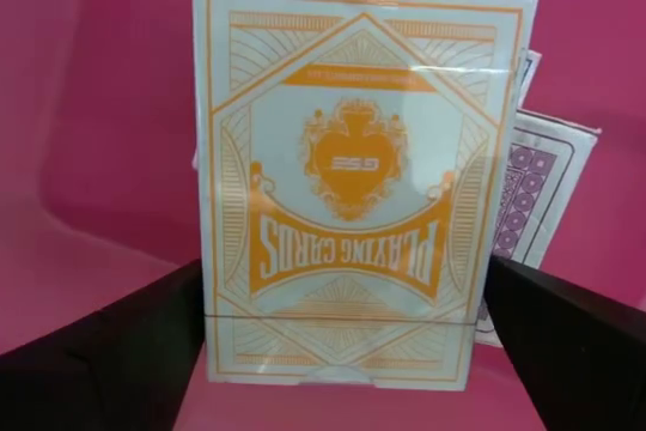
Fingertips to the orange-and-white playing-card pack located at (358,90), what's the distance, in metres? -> 0.053
